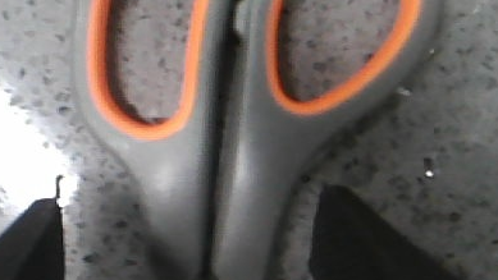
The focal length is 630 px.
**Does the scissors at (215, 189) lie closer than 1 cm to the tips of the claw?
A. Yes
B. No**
B

